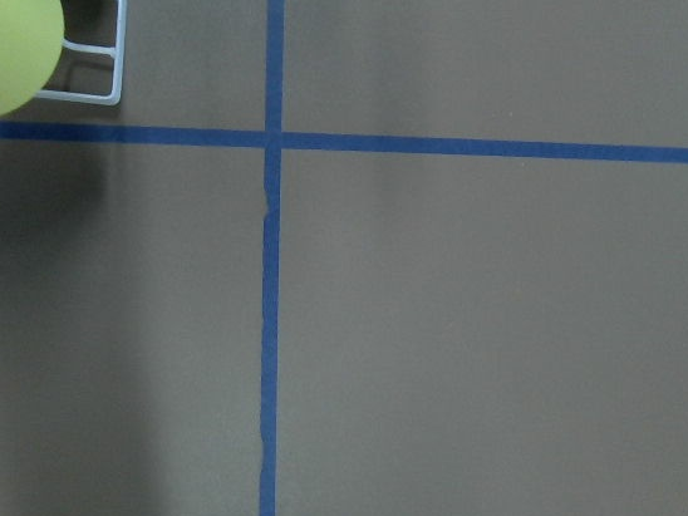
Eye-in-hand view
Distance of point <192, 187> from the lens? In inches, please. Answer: 13.4
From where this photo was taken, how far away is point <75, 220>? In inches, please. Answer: 13.0
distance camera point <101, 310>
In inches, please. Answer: 13.2
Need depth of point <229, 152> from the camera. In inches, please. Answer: 13.5
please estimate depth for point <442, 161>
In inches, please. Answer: 14.4
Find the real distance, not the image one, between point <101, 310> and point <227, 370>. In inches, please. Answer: 3.2
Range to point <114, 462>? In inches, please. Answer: 13.4
